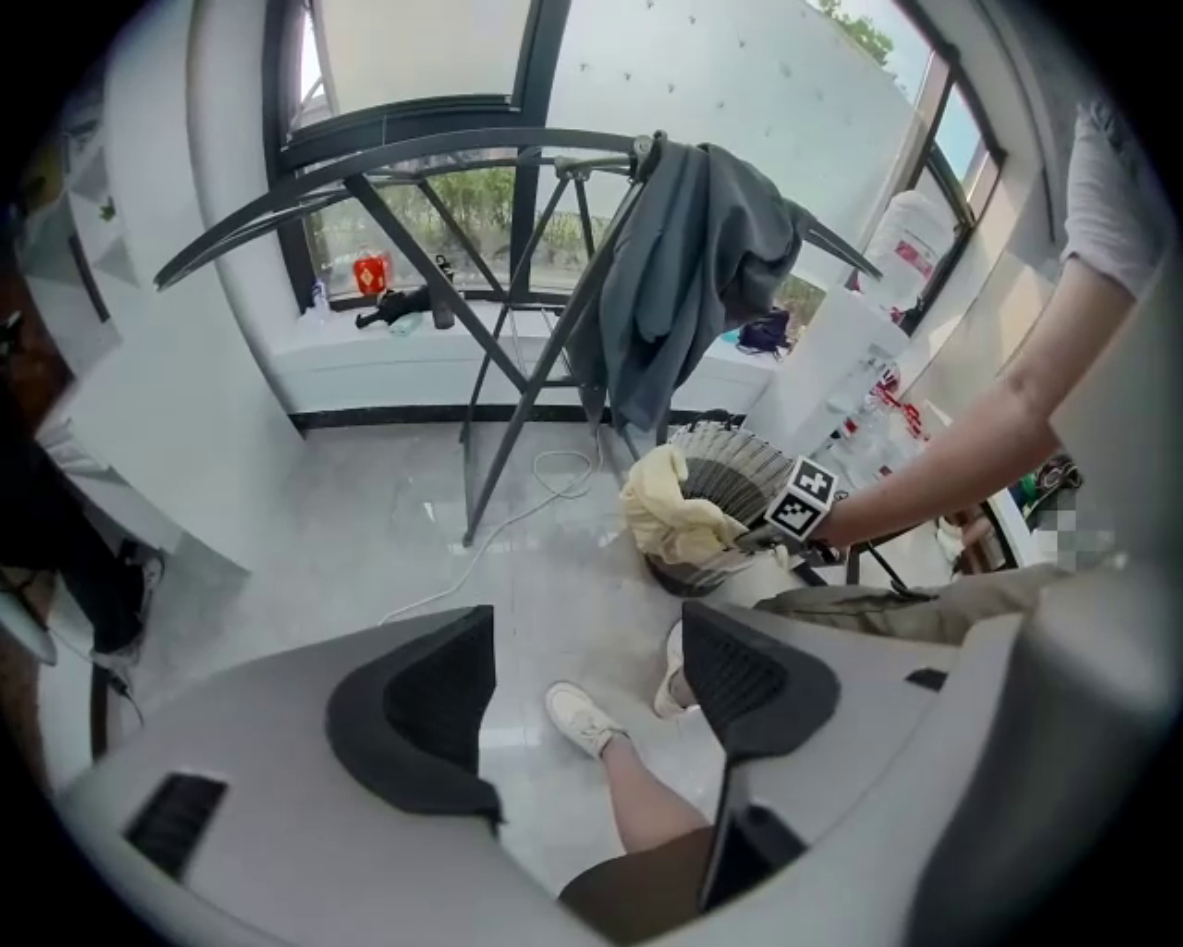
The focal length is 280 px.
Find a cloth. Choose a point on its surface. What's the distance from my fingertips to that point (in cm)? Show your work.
Where the fingertips would meet: pixel (610, 602), depth ≈ 11.0 cm
Cloth: pixel (671, 528), depth ≈ 54.3 cm
Ahead = object depth - fingertip depth = 54.3 - 11.0 = 43.3 cm
Right of the fingertips ≈ 15.3 cm
Down from the fingertips ≈ 5.5 cm
Distance = √(ahead² + right² + down²) = √(43.3² + 15.3² + 5.5²) = 46.3 cm
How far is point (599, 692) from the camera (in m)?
0.621
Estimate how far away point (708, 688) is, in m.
0.069
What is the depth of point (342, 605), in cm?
60.2
